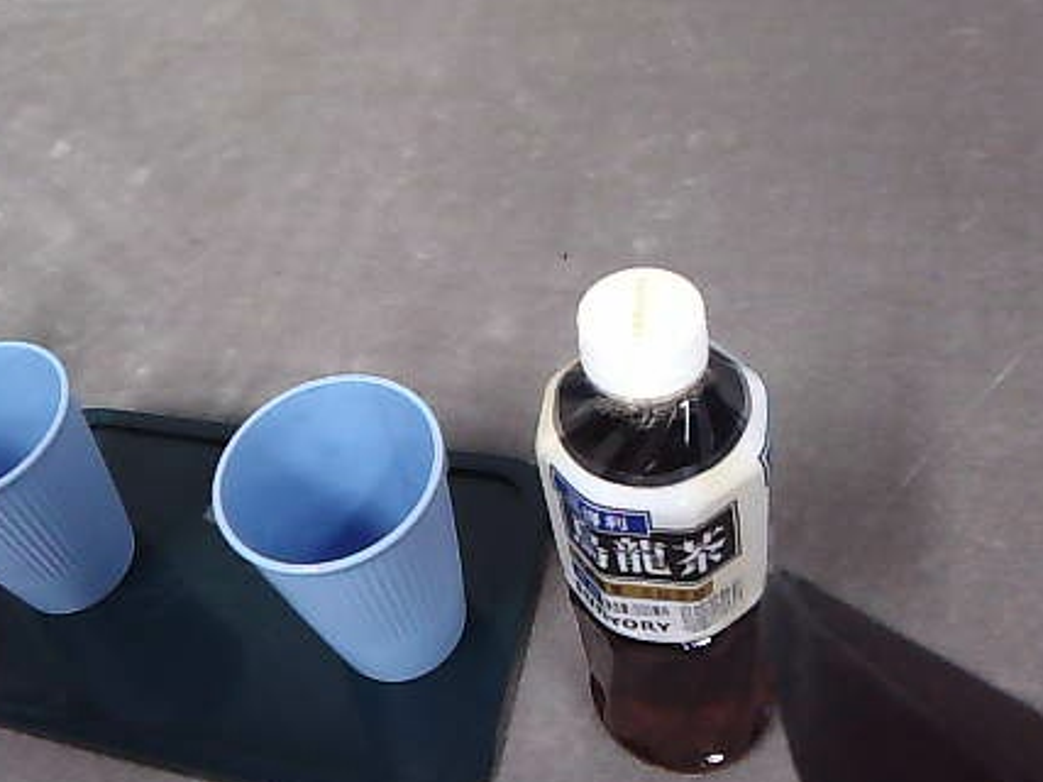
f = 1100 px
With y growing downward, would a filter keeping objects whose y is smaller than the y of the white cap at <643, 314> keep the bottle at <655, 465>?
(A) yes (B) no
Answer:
(B) no
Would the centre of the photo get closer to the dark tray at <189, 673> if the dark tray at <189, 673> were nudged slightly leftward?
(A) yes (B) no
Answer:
(B) no
